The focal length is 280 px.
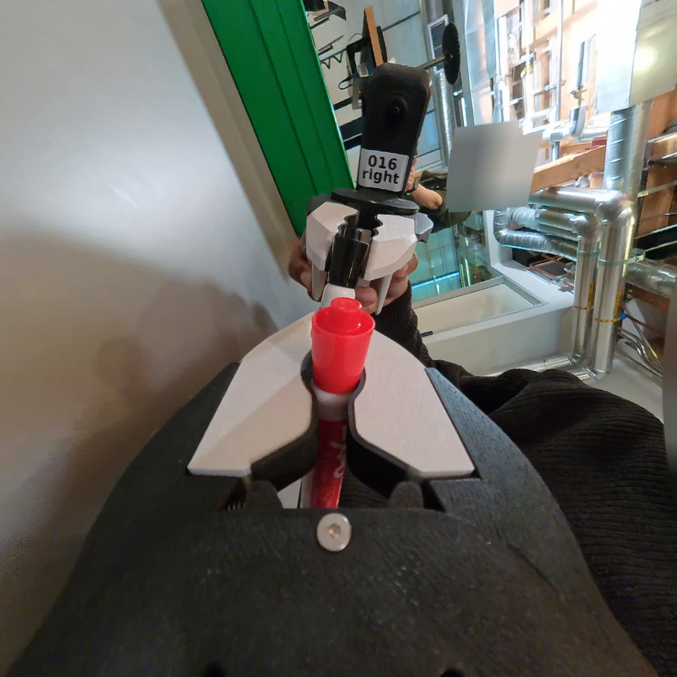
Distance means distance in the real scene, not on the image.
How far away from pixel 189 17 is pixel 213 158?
158mm

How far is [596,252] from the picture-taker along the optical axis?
7.679 feet

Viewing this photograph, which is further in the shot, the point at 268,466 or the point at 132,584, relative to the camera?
the point at 268,466

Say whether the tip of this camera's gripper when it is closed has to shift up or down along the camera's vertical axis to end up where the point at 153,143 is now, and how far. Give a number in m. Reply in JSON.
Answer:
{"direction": "up", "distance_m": 0.105}

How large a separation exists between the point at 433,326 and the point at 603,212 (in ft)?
6.367

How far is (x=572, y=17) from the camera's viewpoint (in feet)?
8.818

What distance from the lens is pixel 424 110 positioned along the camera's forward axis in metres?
0.204

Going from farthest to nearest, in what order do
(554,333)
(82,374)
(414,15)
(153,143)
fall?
(414,15), (554,333), (153,143), (82,374)

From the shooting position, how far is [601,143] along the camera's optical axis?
8.227ft

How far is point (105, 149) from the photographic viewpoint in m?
0.131

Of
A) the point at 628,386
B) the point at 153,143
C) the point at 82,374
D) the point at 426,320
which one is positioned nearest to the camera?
the point at 82,374

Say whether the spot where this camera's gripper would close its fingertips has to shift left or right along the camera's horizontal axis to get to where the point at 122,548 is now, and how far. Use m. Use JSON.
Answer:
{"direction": "left", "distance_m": 0.037}

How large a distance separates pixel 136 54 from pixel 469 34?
5.472 metres

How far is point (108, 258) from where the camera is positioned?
4.63 inches

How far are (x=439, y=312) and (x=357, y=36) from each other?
3013mm

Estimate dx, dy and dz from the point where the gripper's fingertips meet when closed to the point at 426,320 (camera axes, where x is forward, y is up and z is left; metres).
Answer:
(3.737, 0.239, -1.209)

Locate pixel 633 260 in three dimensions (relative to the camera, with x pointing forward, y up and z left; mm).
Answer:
(2137, 588, -2217)

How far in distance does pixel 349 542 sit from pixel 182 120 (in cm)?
27.2

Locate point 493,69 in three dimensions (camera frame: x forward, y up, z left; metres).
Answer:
(3.584, 3.393, -1.951)

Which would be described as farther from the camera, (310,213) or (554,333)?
(554,333)

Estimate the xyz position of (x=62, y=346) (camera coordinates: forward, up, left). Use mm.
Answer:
(93, -3, 90)

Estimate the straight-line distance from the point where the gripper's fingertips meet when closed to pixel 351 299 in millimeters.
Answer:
62

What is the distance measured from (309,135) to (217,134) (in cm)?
14.5

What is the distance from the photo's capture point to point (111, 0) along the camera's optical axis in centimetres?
16.4

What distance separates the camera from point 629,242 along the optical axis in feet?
6.820

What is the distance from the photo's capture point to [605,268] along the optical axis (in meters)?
2.246

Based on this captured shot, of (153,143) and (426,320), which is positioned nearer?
(153,143)
